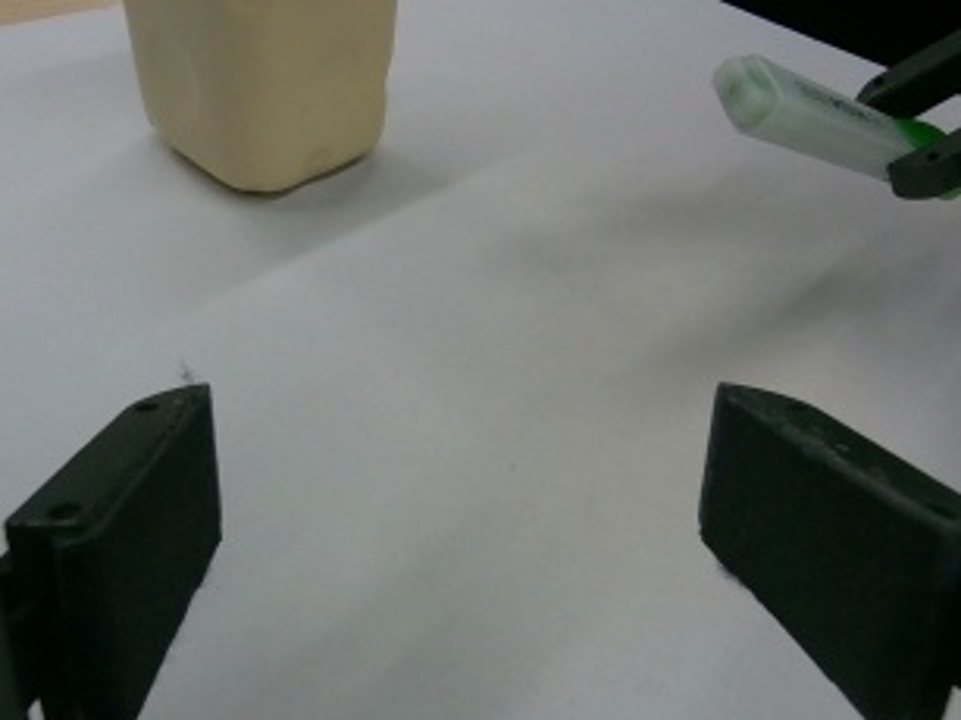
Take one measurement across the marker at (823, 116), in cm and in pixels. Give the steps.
Physical span ≈ 2.1 cm
Edge pixels: (808, 155), (834, 91)
Span in the image = sqrt((834 - 808)^2 + (155 - 91)^2) = 69 px
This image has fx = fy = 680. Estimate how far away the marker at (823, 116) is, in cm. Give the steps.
Distance = focal length * physical span / span in the image = 680 * 2.1 / 69 = 20.7 cm
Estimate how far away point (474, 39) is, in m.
0.416
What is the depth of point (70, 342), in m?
0.215
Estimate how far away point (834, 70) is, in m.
0.444
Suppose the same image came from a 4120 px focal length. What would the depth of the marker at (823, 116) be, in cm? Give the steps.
Distance = focal length * physical span / span in the image = 4120 * 2.1 / 69 = 125.4 cm
